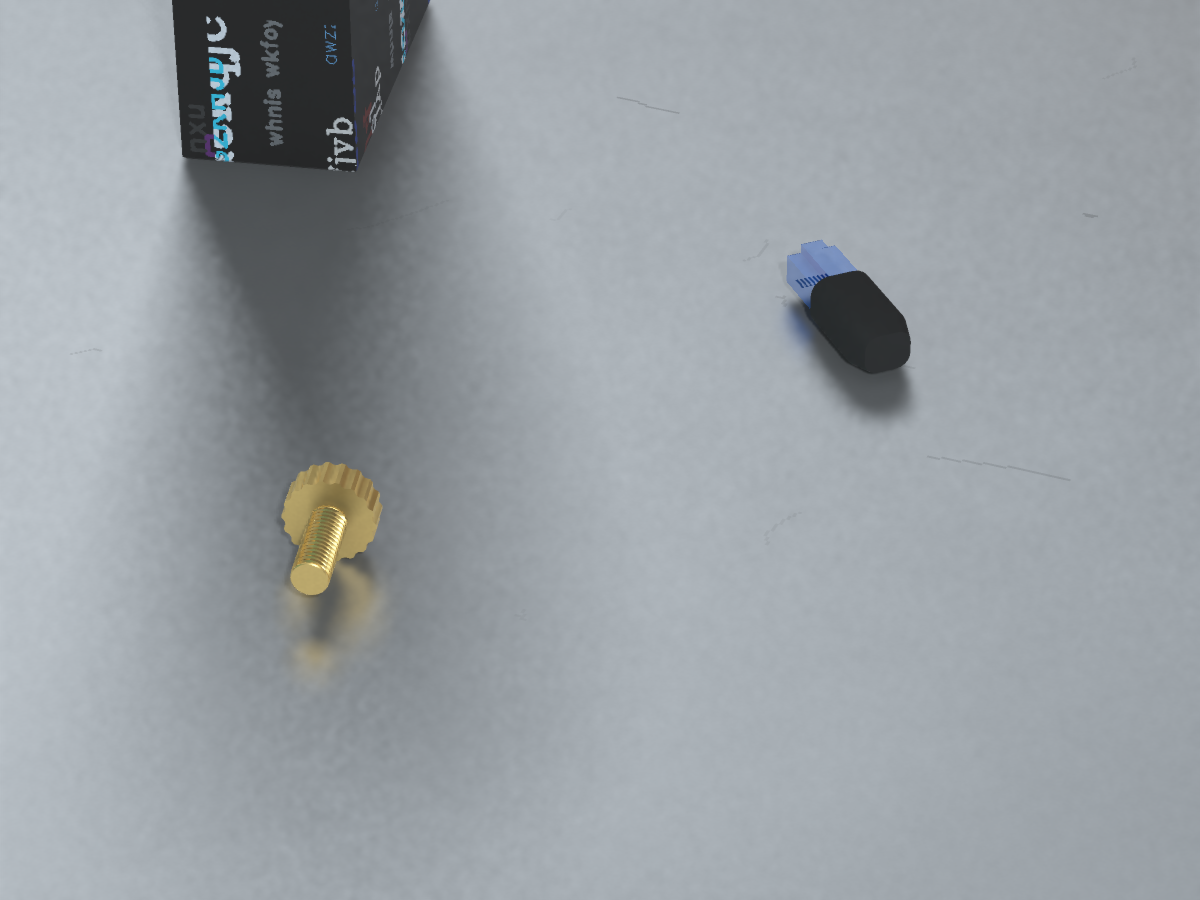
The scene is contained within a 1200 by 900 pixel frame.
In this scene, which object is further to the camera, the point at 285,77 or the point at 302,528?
the point at 285,77

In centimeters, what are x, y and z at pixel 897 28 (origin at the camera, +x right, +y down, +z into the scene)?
(7.2, -10.2, 108.5)

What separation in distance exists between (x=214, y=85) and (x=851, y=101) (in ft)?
0.496

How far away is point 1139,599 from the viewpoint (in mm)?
886

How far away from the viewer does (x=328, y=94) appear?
1.017 m

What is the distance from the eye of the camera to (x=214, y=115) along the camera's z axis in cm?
102.6

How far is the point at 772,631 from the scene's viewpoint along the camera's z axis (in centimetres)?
87.8

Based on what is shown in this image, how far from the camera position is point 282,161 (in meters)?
1.029

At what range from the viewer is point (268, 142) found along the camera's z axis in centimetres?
102.7

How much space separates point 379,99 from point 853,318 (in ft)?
0.496

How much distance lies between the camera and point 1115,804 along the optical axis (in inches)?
32.74

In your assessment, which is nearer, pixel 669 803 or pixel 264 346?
pixel 669 803

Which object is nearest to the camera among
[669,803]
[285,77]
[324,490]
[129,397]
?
[669,803]

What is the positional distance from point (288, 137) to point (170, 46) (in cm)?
6.8

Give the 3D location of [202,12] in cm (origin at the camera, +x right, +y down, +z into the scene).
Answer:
(-9.0, -9.9, 101.1)

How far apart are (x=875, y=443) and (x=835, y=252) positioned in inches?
2.47

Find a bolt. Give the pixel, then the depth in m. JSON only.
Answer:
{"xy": [328, 521], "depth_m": 0.887}

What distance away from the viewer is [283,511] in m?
0.895
